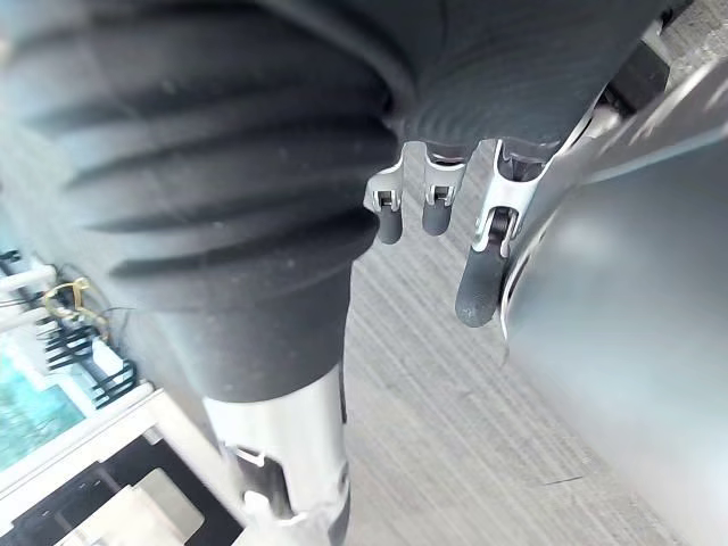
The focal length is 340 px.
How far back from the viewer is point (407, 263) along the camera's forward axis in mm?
654

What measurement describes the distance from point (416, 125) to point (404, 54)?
0.04 m

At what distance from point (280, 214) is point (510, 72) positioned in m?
0.07

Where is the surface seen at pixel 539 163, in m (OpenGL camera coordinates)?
(0.071, 0.048, -0.133)

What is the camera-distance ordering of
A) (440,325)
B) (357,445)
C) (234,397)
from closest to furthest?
(234,397) → (440,325) → (357,445)

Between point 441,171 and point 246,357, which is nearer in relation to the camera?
point 246,357

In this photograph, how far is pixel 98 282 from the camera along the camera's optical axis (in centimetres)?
120.7

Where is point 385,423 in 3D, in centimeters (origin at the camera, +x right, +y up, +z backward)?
(7.4, -35.4, -89.0)

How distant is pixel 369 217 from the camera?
66 mm

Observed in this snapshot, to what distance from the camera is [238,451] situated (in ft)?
0.23

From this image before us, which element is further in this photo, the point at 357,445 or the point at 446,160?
the point at 357,445

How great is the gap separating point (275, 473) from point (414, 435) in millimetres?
875

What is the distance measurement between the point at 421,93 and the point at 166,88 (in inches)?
2.05

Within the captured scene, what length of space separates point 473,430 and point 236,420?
815mm

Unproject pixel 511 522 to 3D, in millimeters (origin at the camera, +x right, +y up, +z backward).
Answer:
(383, -583, -850)

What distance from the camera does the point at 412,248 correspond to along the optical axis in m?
0.64

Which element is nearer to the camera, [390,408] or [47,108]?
[47,108]

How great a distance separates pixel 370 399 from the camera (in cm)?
87.4

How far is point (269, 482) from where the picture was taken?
0.07 metres

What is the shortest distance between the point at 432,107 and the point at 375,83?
3.5 cm

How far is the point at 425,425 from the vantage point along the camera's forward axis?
83.0cm

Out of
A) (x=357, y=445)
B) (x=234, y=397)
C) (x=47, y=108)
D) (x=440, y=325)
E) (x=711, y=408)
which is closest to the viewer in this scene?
(x=47, y=108)

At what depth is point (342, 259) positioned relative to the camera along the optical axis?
2.48 inches
